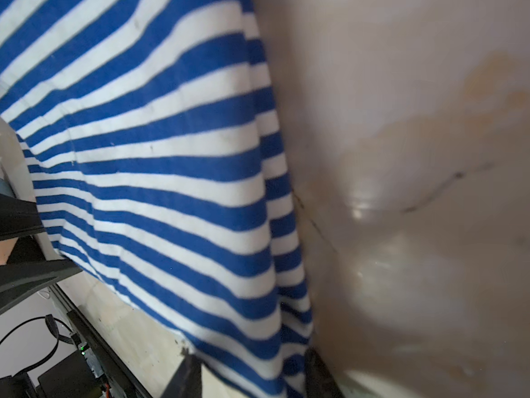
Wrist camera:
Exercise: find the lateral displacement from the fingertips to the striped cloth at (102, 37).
35 millimetres to the left
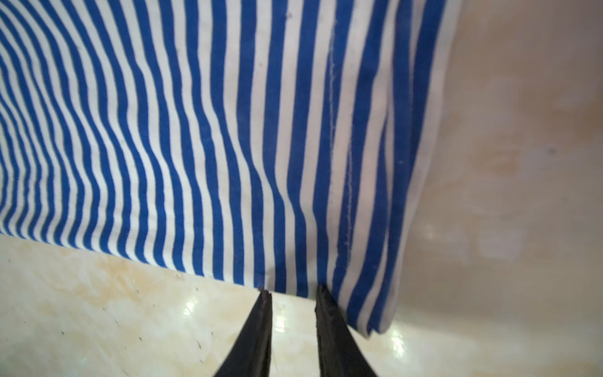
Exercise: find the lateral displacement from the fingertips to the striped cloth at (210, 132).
35 millimetres to the left
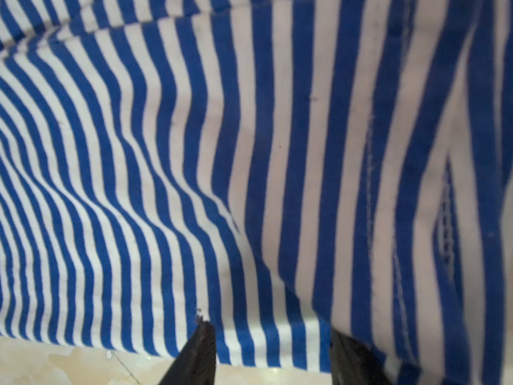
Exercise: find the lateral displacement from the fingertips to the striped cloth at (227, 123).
15 millimetres to the left
